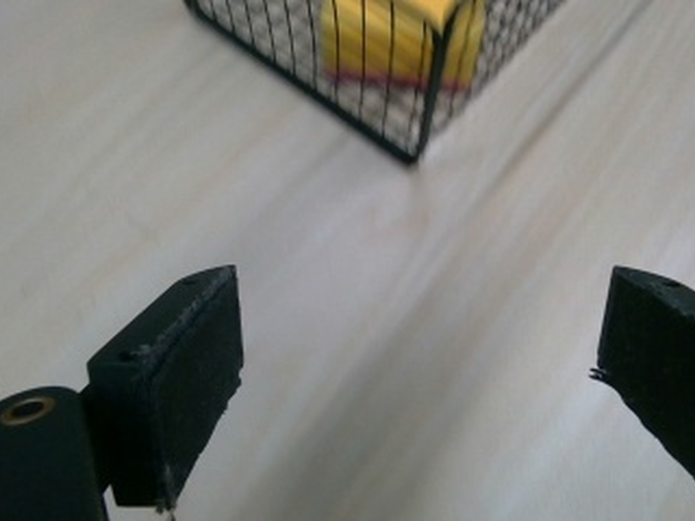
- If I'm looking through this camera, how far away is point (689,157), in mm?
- Point (689,157) sits about 203 mm away.
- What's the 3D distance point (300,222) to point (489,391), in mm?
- Close to 102 mm.
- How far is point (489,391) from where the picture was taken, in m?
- It's about 0.173 m away.
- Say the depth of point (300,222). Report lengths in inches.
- About 7.9 in from the camera.
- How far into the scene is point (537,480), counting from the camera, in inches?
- I'd say 6.4 in.
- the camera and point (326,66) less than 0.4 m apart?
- yes
